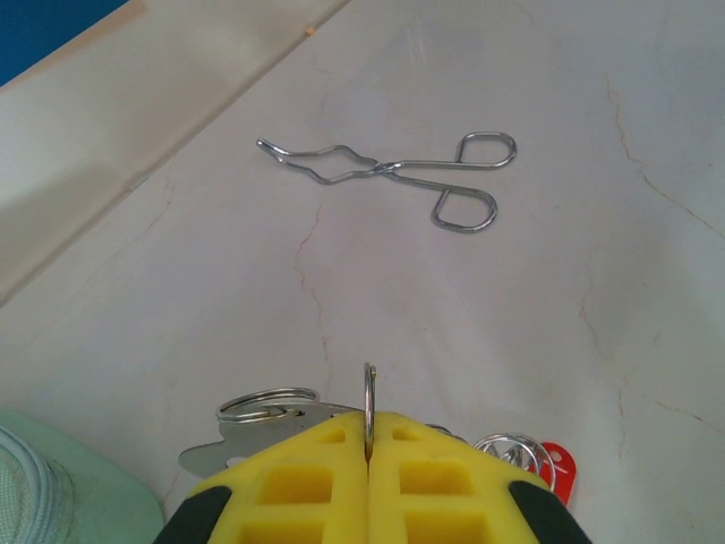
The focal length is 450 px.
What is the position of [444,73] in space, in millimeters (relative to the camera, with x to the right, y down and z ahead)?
(83, -202, 451)

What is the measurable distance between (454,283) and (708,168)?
0.638 feet

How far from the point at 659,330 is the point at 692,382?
32mm

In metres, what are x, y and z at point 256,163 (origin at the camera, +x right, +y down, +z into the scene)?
(-0.106, -0.107, 0.444)

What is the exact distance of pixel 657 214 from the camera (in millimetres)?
296

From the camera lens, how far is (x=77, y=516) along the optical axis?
0.206 m

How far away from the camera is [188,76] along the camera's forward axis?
51.6 cm

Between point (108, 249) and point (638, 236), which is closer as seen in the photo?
point (638, 236)

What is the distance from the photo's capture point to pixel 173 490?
0.892ft

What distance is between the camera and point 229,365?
0.314 meters

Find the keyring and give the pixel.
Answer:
(368, 391)

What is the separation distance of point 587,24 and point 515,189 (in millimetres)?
233

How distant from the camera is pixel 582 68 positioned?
40.1 centimetres

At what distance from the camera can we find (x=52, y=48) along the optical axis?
1.346 ft

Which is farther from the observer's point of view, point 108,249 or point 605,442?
point 108,249

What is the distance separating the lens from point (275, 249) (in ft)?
1.207

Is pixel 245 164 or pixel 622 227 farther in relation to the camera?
pixel 245 164

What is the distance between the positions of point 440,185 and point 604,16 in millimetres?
268
